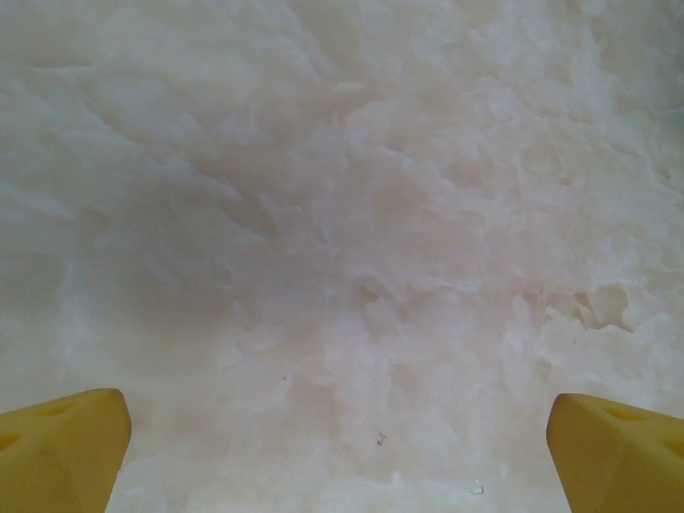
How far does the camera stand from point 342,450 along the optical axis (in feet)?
0.614

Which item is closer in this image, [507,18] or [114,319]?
[114,319]

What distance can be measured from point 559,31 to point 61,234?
0.306 meters

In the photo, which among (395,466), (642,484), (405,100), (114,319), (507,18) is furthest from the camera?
(507,18)

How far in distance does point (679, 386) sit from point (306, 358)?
0.231 meters

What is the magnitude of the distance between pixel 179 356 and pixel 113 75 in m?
0.126

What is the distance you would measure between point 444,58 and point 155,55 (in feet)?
0.502

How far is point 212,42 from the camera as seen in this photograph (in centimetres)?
19.9

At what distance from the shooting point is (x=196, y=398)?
173 millimetres

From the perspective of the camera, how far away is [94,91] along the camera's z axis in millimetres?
180

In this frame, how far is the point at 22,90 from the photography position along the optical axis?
17.2 cm

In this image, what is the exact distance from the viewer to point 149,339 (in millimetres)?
171

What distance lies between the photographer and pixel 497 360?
0.217 meters

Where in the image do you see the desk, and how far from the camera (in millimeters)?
(353, 214), 206 millimeters

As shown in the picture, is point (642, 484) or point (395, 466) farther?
point (395, 466)

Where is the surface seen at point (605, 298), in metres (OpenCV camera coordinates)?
(0.159, 0.023, 0.245)

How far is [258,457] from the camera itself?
176 millimetres

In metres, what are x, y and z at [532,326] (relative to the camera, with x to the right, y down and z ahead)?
(0.107, 0.036, 0.227)
